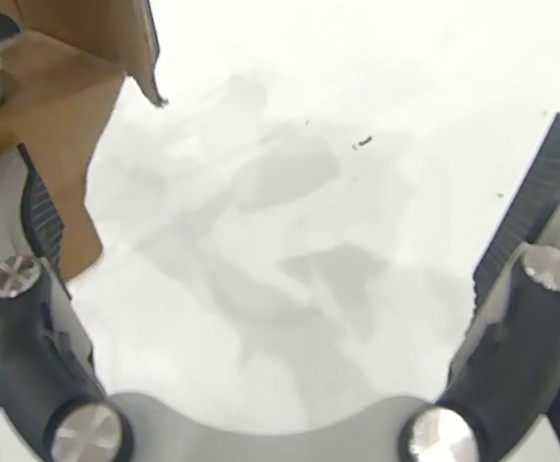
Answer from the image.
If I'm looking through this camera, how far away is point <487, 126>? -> It's about 24.1 cm away.
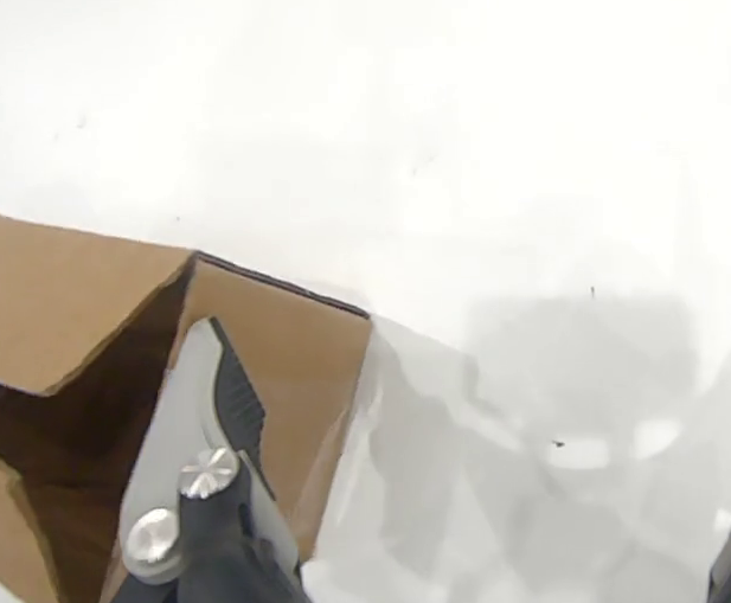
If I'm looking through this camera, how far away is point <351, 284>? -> It's about 20.9 cm away.
